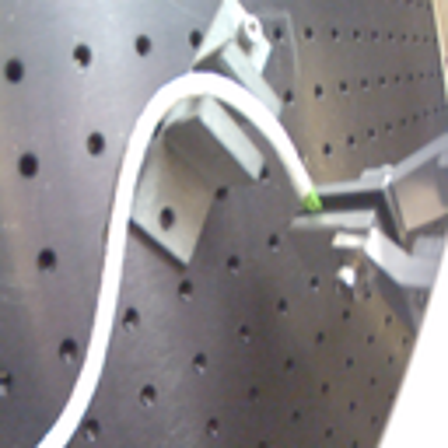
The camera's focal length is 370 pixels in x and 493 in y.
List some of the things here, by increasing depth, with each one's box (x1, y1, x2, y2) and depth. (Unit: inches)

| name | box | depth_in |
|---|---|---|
| gray metal bracket | [192, 0, 284, 116] | 4.9 |
| gray metal bracket | [133, 98, 262, 266] | 5.2 |

